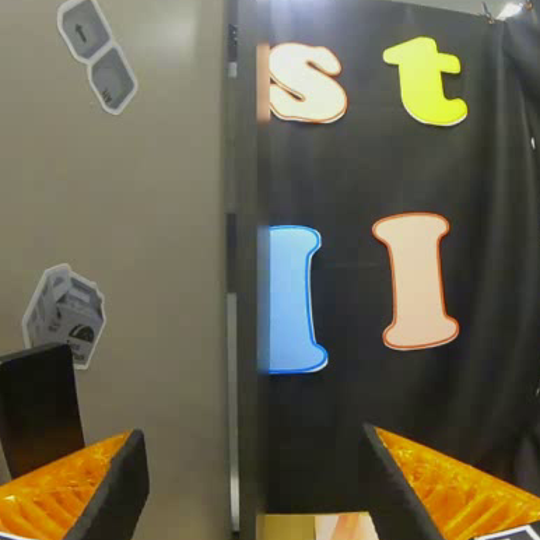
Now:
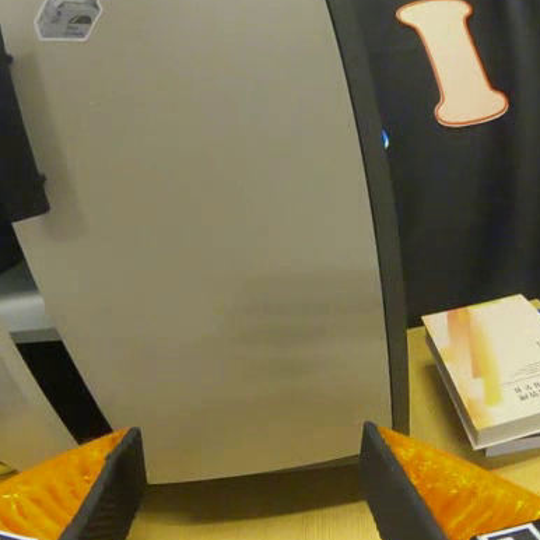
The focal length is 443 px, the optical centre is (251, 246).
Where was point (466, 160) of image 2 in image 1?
[406, 376]
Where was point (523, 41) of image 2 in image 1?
[495, 263]
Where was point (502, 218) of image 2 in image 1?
[427, 433]
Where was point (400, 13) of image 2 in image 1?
[376, 227]
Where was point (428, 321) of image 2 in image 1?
[319, 519]
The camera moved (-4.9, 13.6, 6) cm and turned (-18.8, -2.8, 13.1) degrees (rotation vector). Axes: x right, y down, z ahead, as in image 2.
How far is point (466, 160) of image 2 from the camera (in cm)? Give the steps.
Match in image 1: (406, 376)
Lens distortion: too large to triangulate
Estimated depth ≈ 79.1 cm
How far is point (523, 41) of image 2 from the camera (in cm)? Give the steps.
Match in image 1: (495, 263)
Lens distortion: too large to triangulate
Estimated depth ≈ 73.1 cm
